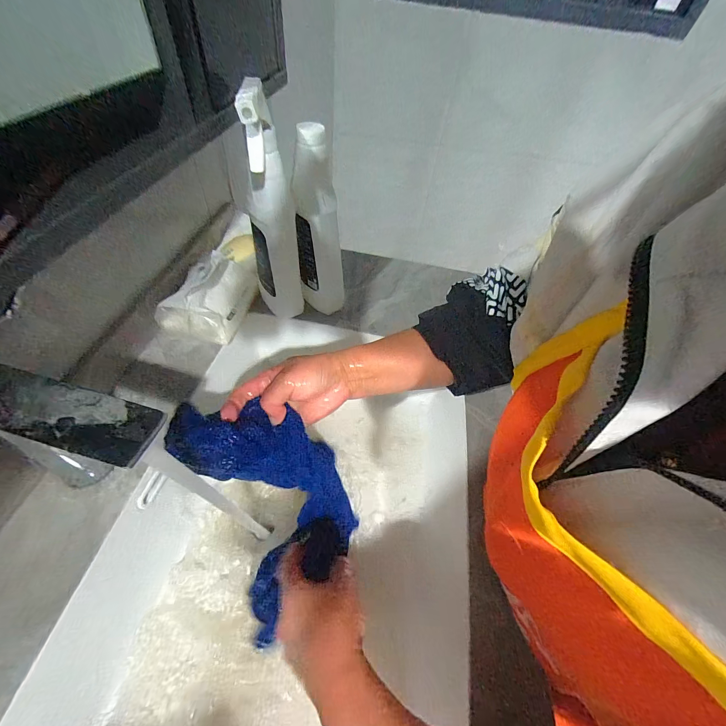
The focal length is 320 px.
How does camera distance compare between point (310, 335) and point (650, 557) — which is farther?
point (310, 335)

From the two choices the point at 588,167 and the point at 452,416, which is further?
the point at 588,167

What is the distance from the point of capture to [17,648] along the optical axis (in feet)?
0.816

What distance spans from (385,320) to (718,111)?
383mm

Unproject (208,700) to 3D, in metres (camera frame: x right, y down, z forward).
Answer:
(-0.149, 0.324, 0.312)

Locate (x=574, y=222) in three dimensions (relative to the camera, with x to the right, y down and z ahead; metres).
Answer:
(0.125, -0.083, 0.193)

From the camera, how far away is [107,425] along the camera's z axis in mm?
206

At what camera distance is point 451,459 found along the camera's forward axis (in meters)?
0.475

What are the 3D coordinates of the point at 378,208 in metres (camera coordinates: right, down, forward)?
(0.076, -0.742, 1.563)

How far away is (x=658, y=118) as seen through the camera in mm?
1089

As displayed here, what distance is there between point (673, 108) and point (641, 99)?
0.104 metres

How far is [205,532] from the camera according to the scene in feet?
1.304

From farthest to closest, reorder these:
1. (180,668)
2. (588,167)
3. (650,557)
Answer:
(588,167) > (180,668) > (650,557)

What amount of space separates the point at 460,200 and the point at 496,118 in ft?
0.962

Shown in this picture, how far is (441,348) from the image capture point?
34.6 centimetres

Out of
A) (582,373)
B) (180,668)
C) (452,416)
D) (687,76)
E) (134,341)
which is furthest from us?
(687,76)

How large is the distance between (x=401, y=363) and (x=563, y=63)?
1405 mm

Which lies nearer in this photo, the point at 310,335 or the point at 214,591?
the point at 214,591

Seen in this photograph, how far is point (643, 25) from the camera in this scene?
1.037 m

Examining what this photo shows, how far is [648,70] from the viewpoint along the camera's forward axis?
1.022 m

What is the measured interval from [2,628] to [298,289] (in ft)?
1.367

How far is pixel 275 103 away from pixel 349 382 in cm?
40.8

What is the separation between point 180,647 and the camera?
33.5cm
